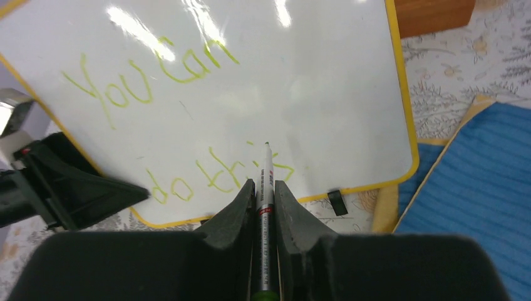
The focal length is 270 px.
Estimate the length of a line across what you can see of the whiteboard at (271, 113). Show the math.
True span ≈ 35.5 cm
Edges: (50, 113), (410, 113)
Span in the image = 410 − 50 = 360 px
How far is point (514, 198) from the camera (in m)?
0.229
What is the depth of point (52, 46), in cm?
24.1
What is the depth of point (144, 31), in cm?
21.9
